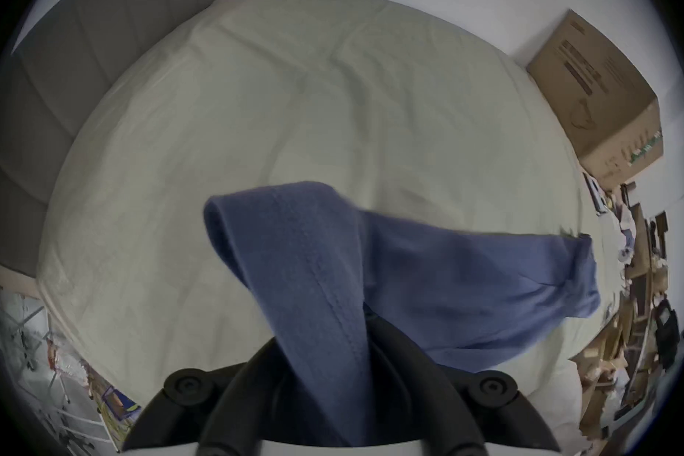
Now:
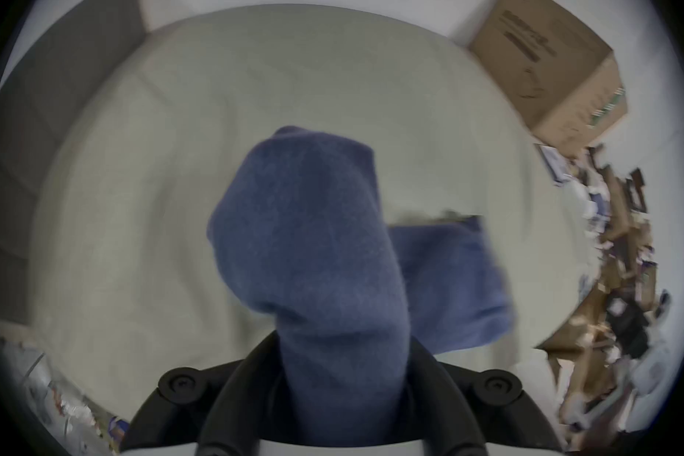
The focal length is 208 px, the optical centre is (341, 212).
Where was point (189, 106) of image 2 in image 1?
[310, 66]
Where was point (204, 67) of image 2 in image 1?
[315, 35]
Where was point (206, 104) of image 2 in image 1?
[331, 69]
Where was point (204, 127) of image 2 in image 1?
[335, 90]
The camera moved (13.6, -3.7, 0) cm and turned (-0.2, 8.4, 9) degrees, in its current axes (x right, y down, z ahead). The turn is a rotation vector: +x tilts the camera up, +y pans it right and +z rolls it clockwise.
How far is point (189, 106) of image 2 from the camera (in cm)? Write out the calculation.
In image 1: (310, 66)
Lens distortion: too large to triangulate
Depth by eye ~ 26.6 cm
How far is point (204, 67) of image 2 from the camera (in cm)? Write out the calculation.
In image 1: (315, 35)
Lens distortion: too large to triangulate
Depth by eye ~ 31.0 cm
